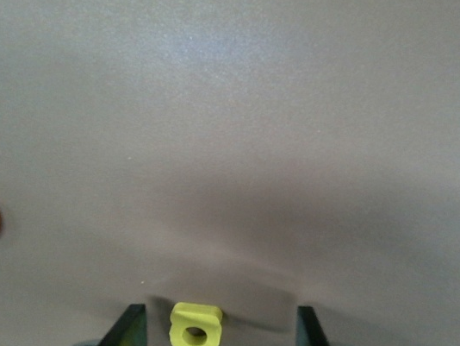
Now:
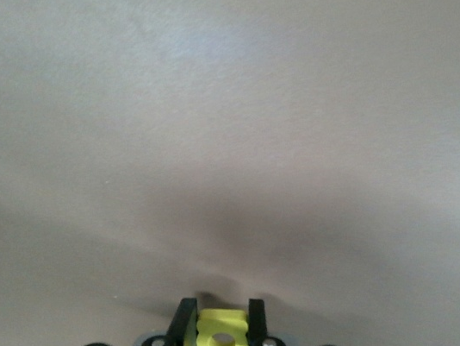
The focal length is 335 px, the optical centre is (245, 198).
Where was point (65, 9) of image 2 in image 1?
out of view
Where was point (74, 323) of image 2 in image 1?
[100, 310]
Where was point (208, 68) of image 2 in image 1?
[234, 25]
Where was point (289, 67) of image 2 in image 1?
[325, 19]
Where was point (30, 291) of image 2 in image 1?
[55, 277]
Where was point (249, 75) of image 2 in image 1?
[280, 30]
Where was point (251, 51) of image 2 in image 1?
[282, 2]
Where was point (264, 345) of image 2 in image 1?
on the gripper
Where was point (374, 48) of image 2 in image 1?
out of view
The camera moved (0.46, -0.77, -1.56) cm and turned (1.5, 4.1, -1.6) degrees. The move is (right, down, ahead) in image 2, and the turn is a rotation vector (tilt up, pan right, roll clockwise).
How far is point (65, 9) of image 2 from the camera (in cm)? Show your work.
Same point in image 1: out of view, so can't triangulate
Depth ~ 14.8 cm
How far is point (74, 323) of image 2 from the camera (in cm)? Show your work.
Same point in image 1: (100, 310)
Lens distortion: small
Without the rotation = (100, 310) rotated by (-1.5, -4.1, 1.6) degrees = (66, 319)
Shift in x = 66 - 74 = -8 px, too small to triangulate
Depth ~ 17.5 cm
